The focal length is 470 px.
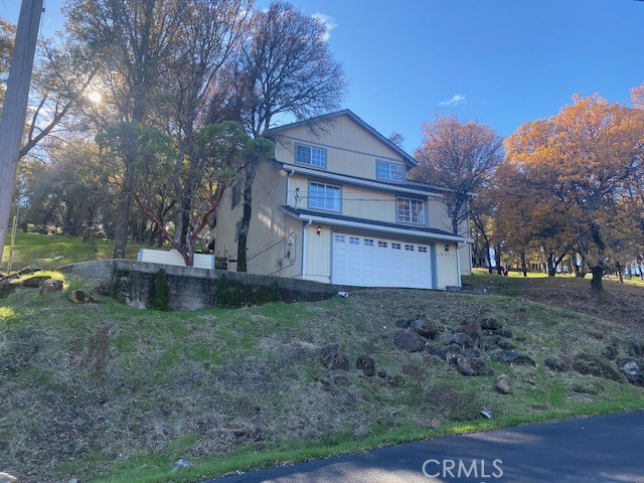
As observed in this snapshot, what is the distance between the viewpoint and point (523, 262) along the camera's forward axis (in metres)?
35.0

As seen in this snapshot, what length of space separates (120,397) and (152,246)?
25.5 m

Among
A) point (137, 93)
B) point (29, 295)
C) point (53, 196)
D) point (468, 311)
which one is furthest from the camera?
point (53, 196)

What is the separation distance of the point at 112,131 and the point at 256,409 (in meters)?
11.8

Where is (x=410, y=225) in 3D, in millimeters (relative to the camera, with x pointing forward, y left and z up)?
(22422, -4216, 747)

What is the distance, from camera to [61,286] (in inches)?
487

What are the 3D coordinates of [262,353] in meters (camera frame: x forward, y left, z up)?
(11.04, 1.41, -2.65)

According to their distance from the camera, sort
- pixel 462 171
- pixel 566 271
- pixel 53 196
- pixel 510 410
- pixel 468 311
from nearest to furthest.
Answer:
pixel 510 410 → pixel 468 311 → pixel 462 171 → pixel 53 196 → pixel 566 271

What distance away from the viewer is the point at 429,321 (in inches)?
567

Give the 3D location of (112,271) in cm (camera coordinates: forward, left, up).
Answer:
(1353, 606, -86)

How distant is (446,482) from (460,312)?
9.81 metres

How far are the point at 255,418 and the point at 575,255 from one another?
1140 inches

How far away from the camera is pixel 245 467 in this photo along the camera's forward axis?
6852 mm

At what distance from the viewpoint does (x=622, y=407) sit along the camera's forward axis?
33.1 feet

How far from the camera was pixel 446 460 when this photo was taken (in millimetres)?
6809

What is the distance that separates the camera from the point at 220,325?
39.8ft

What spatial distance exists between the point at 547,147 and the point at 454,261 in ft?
23.3

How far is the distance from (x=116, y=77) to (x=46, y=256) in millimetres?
10121

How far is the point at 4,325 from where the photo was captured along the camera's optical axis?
33.0 feet

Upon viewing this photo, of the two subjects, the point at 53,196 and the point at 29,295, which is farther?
the point at 53,196

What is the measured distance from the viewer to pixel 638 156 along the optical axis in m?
20.7

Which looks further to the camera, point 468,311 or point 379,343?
point 468,311

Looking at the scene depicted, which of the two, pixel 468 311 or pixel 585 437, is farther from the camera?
pixel 468 311
